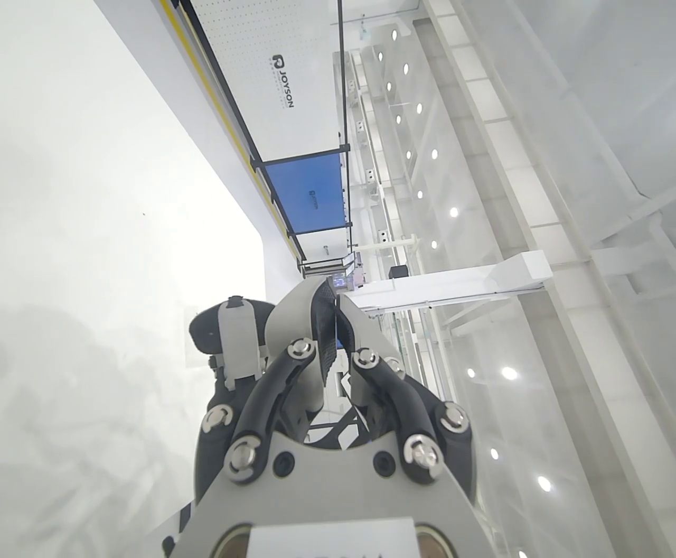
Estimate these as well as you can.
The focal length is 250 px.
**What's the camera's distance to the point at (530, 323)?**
About 10 ft.

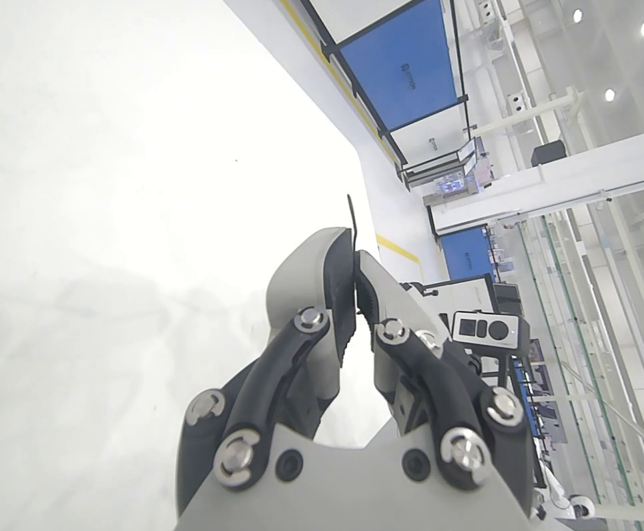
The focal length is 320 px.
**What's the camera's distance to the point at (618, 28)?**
About 10 ft.

